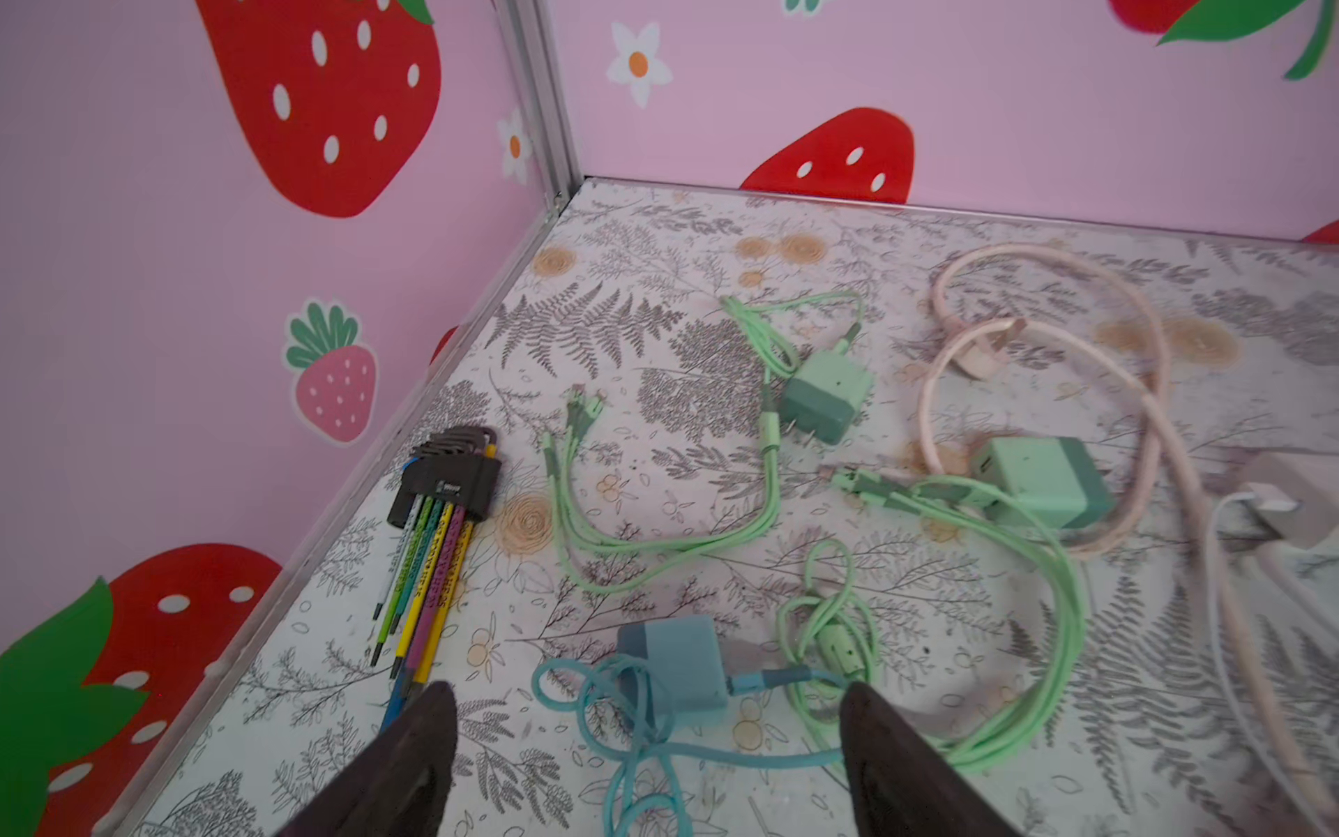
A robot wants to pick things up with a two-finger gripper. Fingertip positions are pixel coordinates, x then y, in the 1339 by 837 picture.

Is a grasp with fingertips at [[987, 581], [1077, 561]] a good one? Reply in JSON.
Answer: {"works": true}

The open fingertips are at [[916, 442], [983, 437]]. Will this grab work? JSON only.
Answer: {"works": false, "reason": "slips"}

